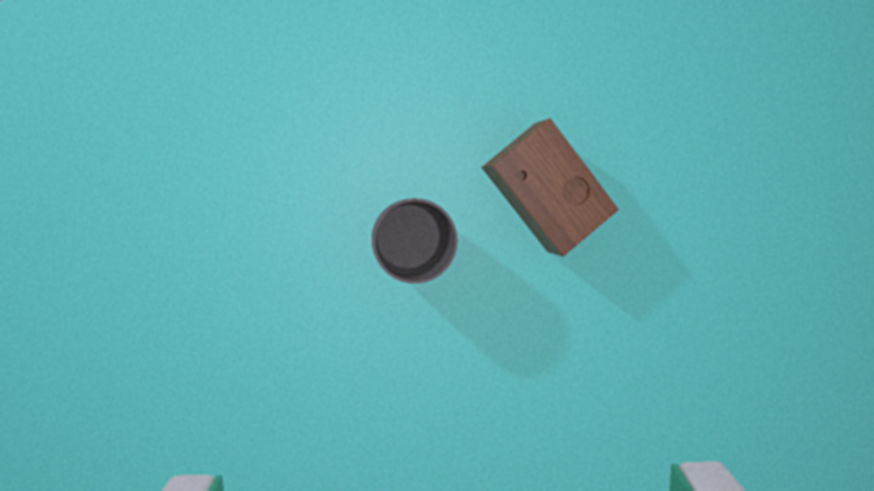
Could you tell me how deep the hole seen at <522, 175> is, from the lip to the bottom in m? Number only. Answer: 0.006
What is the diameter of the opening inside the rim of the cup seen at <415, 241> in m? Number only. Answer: 0.046
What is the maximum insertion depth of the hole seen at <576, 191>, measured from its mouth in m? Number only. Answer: 0.004
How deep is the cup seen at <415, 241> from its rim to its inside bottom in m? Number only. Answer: 0.037
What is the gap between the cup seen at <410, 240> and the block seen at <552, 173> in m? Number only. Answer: 0.040
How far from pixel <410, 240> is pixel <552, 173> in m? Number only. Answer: 0.096
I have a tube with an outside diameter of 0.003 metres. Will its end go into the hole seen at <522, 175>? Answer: Yes
